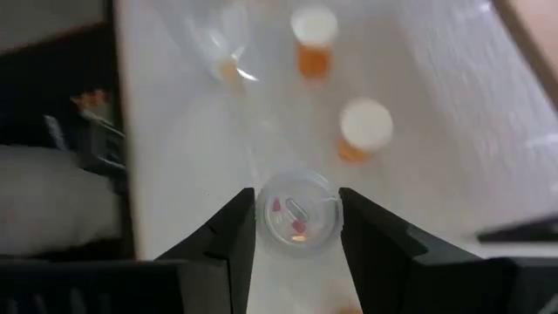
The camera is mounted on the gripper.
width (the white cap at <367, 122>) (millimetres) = 45
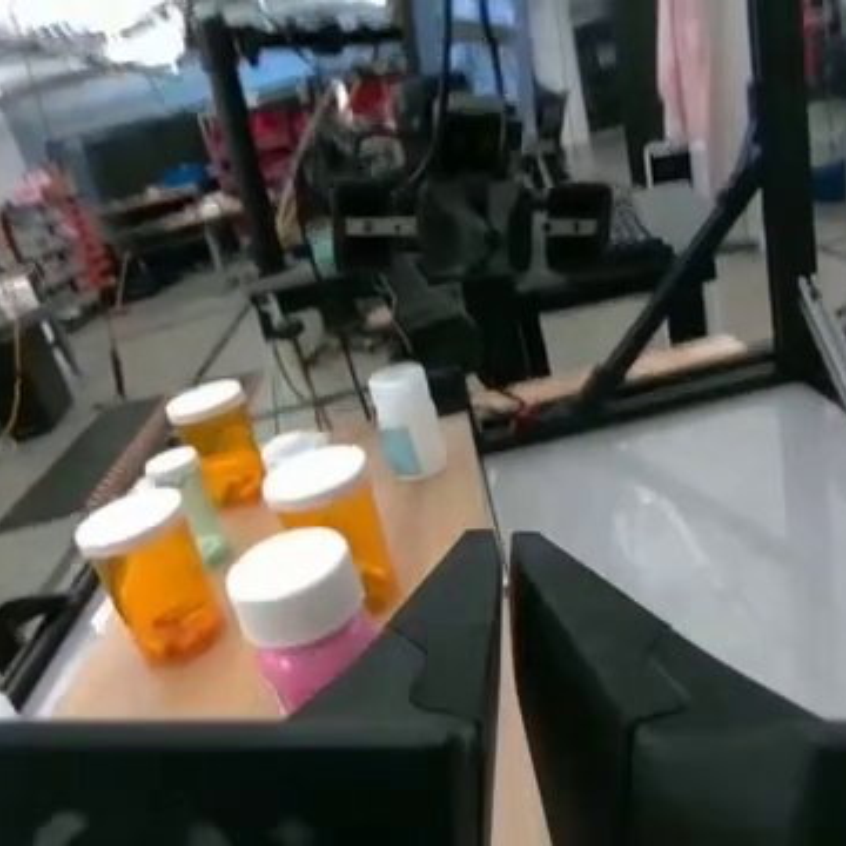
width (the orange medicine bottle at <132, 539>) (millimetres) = 42
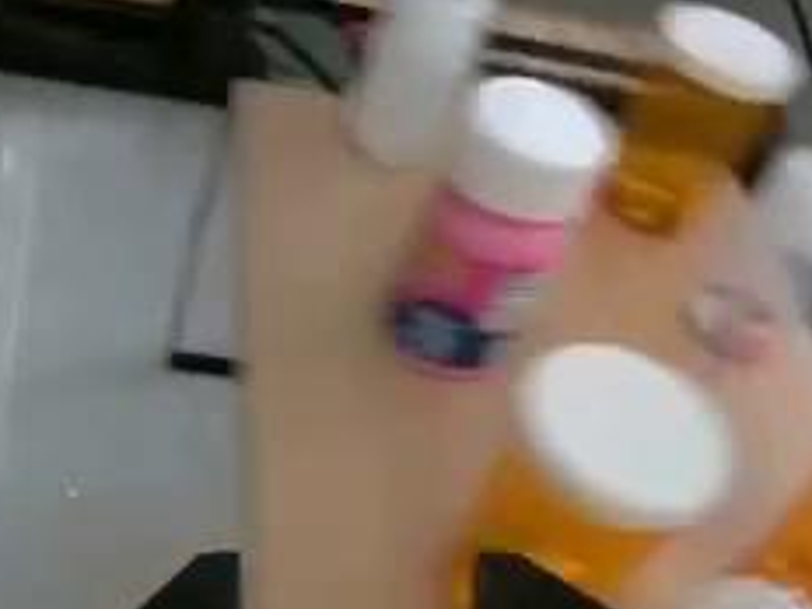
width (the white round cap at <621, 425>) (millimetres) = 45
